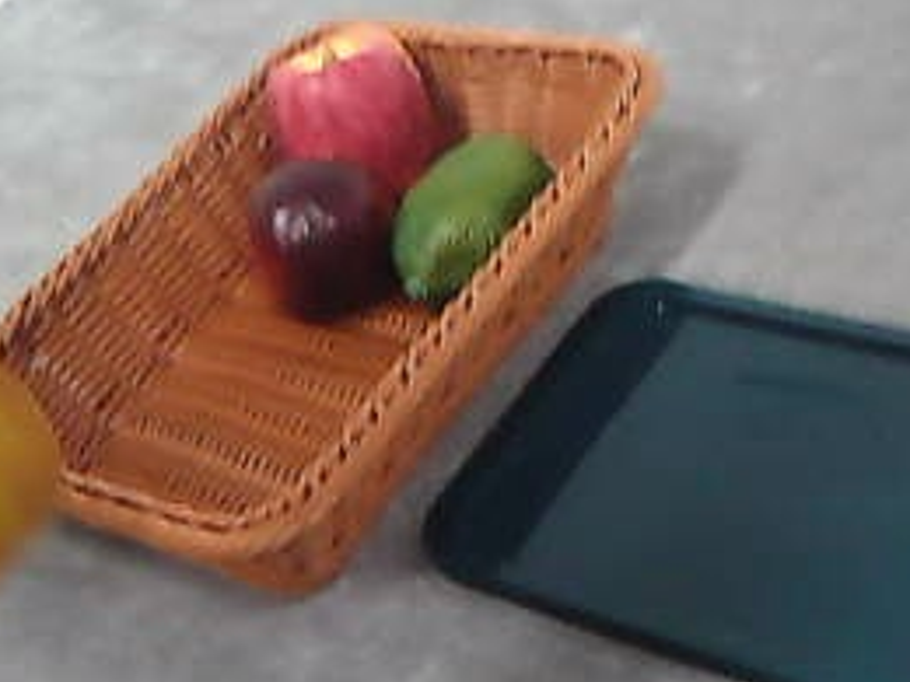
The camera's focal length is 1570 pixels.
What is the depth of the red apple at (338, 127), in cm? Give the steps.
Physical size ≈ 6.8 cm
Edge pixels: (282, 156), (426, 84)
Size in the image = √((426 − 282)² + (156 − 84)²) = 161 px
Depth = focal length × physical size ÷ size in the image = 1570 × 6.8 ÷ 161 = 66.3 cm
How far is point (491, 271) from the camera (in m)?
0.57
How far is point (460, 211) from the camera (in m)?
0.61
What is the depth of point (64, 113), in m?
0.86
